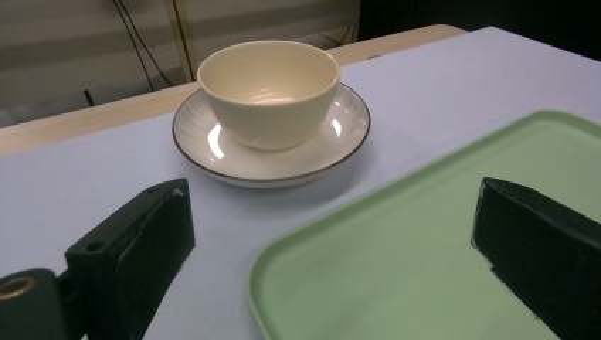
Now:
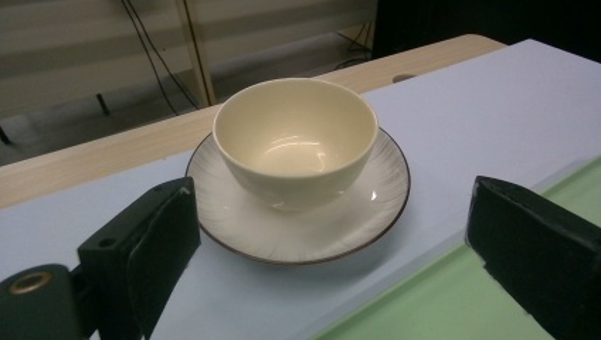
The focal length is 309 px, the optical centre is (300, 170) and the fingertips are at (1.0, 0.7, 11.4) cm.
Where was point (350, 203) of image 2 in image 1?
[320, 147]
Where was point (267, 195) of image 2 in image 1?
[246, 130]
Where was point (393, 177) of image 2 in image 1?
[357, 124]
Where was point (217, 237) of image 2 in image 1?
[204, 165]
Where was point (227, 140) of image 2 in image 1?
[210, 84]
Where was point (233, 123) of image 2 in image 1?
[216, 73]
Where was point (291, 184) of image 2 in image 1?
[265, 113]
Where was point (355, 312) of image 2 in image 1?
[319, 218]
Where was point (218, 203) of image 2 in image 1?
[204, 146]
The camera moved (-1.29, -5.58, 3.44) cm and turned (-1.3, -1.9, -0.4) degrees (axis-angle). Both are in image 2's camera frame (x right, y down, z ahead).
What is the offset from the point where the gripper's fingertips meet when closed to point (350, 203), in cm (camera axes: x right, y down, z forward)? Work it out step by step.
Match in image 1: (320, 147)
Lens distortion: small
Corrected for the turn = (320, 147) rotated by (1.3, 1.9, 0.4) degrees = (331, 140)
Parallax in y = 140 - 203 = -63 px
Pixels from centre = 140 - 170 = -30 px
Depth = (focal length * move down - pixels from centre * move ahead) / parallax = (309 * (-5.58) - (-30) * 3.44) / (-63) = (-1724.22 - (-103.2)) / (-63) = -1621.02 / (-63) = 25.7 cm
Right of the camera = (x - centre x) * depth / focal length = (350 - 300) * 25.7 / 309 = 4.2 cm
Down from the camera = (y - centre y) * depth / focal length = (203 - 170) * 25.7 / 309 = 2.7 cm
From the fingertips = (right, down, depth) - fingertips = (4.2, 2.7, 25.7) - (1.0, 0.7, 11.4) = (3.2, 2.0, 14.3) cm
Between the fingers? no
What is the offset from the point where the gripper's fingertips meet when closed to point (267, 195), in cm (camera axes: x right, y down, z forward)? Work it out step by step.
Match in image 1: (246, 130)
Lens distortion: small
Corrected for the turn = (246, 130) rotated by (1.3, 1.9, 0.4) degrees = (257, 123)
Parallax in y = 123 - 195 = -72 px
Pixels from centre = 123 - 170 = -47 px
Depth = (focal length * move down - pixels from centre * move ahead) / parallax = (309 * (-5.58) - (-47) * 3.44) / (-72) = (-1724.22 - (-161.68)) / (-72) = -1562.54 / (-72) = 21.7 cm
Right of the camera = (x - centre x) * depth / focal length = (267 - 300) * 21.7 / 309 = -2.3 cm
Down from the camera = (y - centre y) * depth / focal length = (195 - 170) * 21.7 / 309 = 1.8 cm
From the fingertips = (right, down, depth) - fingertips = (-2.3, 1.8, 21.7) - (1.0, 0.7, 11.4) = (-3.3, 1.1, 10.3) cm
Between the fingers? no
